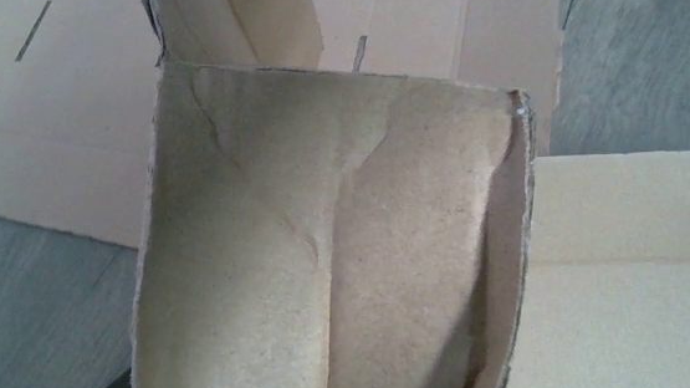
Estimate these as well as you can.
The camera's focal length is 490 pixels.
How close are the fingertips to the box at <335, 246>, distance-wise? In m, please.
0.039 m

